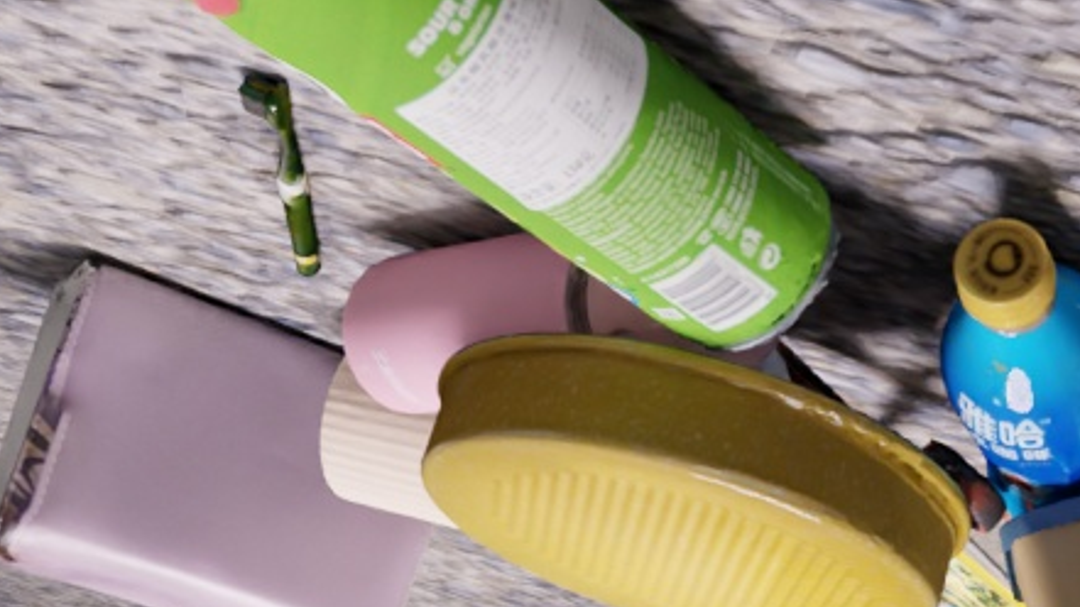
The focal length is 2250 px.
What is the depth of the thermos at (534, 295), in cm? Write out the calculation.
Edge pixels: (356, 382), (636, 306)
True size across the view ≈ 10.9 cm
Size in the image = √((636 − 356)² + (382 − 306)²) = 290 px
Depth = focal length × true size / size in the image = 2250 × 10.9 / 290 = 84.6 cm
